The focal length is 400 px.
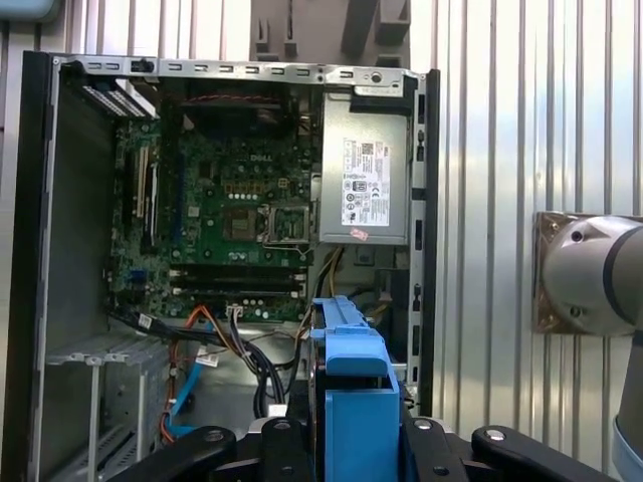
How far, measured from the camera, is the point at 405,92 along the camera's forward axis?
13.82 inches

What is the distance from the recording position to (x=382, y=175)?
1.177 ft

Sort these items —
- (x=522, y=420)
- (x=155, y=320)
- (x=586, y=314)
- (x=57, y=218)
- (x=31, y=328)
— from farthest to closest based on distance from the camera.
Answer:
(x=522, y=420), (x=586, y=314), (x=155, y=320), (x=57, y=218), (x=31, y=328)

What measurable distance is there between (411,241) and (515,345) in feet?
0.929

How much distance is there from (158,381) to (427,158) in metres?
0.338

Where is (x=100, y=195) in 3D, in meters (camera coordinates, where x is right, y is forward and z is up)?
(-0.252, 0.454, 0.059)

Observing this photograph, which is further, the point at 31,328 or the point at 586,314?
the point at 586,314

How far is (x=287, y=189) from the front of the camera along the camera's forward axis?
0.496 meters

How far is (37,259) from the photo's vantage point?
0.334 metres

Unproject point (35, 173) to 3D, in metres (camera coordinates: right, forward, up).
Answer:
(-0.240, 0.333, 0.062)

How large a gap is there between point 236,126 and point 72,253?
0.673 ft

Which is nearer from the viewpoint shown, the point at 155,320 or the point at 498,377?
the point at 155,320

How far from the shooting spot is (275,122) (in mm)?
394

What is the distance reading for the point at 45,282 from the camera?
1.103 ft

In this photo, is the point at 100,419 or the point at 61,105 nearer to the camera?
the point at 61,105

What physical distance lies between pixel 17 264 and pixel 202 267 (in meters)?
0.191

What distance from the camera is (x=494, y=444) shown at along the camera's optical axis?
0.342 feet

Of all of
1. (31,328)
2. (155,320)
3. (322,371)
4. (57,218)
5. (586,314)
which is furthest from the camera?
(586,314)

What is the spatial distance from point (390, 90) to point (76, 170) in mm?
315

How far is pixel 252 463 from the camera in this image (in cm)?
10.2

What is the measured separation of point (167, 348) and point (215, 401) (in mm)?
121

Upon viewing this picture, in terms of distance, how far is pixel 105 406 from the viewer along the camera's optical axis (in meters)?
0.491

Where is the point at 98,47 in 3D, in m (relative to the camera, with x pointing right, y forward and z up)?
(-0.289, 0.514, 0.261)
